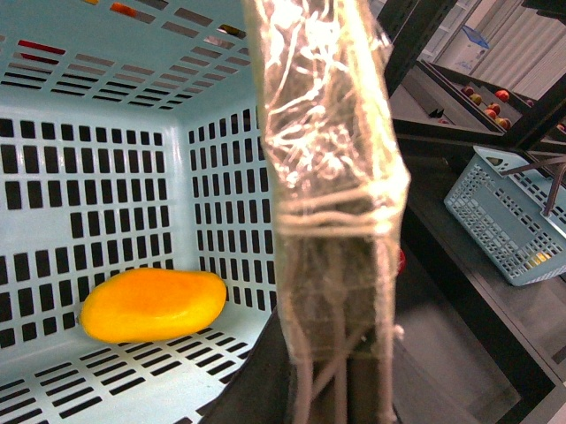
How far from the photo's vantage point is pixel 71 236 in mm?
289

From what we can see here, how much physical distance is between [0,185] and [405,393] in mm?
304

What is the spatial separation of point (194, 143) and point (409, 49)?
3.251 ft

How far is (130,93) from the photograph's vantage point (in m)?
0.284

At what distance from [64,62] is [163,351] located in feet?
0.718

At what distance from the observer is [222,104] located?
30.0cm

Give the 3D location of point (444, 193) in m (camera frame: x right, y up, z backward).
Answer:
(0.514, 0.074, -1.120)

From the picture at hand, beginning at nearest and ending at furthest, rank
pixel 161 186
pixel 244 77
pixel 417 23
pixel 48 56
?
pixel 48 56 < pixel 244 77 < pixel 161 186 < pixel 417 23

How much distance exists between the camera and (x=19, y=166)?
263mm

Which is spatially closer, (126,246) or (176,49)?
(176,49)

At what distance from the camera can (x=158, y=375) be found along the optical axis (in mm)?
251

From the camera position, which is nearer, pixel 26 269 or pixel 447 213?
pixel 26 269

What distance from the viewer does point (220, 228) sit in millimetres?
330

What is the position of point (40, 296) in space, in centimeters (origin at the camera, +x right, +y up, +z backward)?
(-19.1, -6.3, -27.5)

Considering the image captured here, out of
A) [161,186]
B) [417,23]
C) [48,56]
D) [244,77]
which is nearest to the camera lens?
[48,56]

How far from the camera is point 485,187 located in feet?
3.169

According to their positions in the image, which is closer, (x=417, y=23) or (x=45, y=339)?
(x=45, y=339)

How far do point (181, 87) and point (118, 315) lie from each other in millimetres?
189

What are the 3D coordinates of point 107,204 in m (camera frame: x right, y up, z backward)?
(-0.154, 0.010, -0.308)

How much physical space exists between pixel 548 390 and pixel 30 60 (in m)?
0.868

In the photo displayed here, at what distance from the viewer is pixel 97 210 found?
302 mm

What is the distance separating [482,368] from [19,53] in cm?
83.4

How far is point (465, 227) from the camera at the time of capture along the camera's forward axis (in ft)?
3.249
